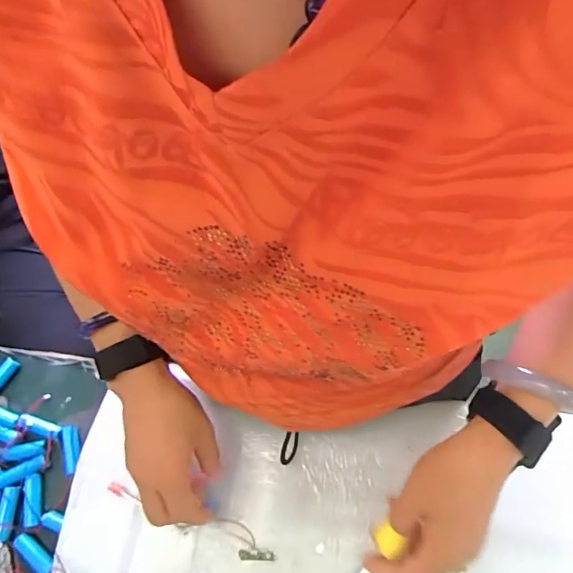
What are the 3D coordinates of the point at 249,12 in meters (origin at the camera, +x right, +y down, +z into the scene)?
(-0.011, -0.092, 0.160)

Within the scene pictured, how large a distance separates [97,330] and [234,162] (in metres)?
0.266

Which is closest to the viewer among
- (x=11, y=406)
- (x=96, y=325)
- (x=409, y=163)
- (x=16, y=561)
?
(x=409, y=163)

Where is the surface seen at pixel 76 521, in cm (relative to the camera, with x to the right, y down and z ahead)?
(-19.4, 22.2, 44.2)

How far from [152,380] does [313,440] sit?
16.7cm

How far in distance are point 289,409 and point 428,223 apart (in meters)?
0.222

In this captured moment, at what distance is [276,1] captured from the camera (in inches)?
6.06

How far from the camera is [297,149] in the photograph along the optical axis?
167mm

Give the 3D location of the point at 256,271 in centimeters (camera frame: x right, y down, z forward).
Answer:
(-1.4, -0.7, 22.7)

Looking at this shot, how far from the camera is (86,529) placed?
1.439ft

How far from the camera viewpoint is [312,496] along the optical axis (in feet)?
1.392

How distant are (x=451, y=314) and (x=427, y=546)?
193 millimetres

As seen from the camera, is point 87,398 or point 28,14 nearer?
point 28,14

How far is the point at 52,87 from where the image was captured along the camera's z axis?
0.205 metres

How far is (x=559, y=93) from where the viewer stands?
13.5cm

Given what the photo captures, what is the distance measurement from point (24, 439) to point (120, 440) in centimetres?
10.5

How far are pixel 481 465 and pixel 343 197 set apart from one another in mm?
223

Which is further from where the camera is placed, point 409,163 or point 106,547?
point 106,547

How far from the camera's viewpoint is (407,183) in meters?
0.169

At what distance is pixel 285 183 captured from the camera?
180mm

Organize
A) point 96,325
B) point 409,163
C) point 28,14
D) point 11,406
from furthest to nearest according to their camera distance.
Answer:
point 11,406 > point 96,325 > point 28,14 > point 409,163

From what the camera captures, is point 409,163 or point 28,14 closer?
point 409,163

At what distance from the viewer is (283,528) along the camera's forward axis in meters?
0.417
